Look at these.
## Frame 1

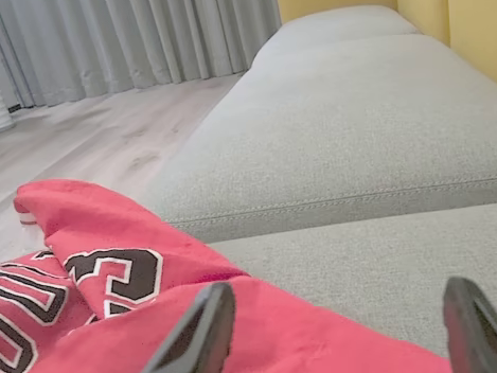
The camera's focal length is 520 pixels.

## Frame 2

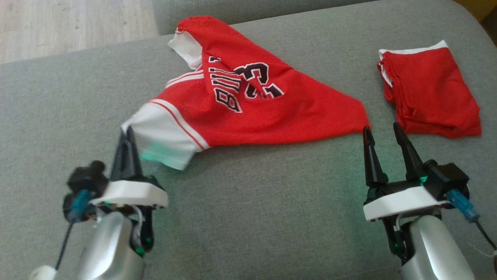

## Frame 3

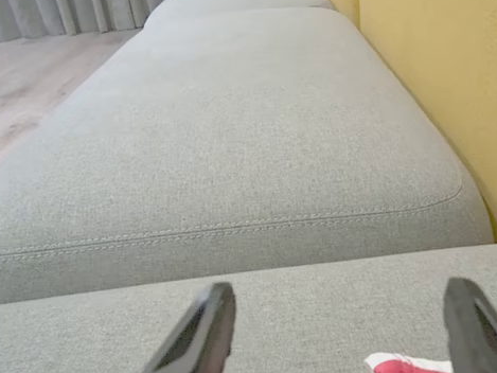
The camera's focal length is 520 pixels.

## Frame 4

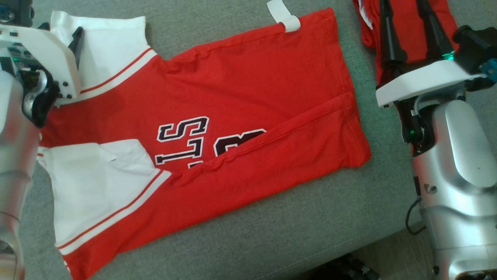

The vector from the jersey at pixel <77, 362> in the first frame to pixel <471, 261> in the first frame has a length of twenty-three centimetres.
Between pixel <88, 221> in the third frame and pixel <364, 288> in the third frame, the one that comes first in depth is pixel <364, 288> in the third frame.
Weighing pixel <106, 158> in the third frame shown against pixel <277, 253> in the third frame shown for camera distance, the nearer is pixel <277, 253> in the third frame shown.
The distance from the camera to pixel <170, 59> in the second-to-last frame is ninety-five centimetres.
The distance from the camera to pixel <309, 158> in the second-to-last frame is fifty-four centimetres.
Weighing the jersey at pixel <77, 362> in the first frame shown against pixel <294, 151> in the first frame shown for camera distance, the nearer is the jersey at pixel <77, 362> in the first frame shown.
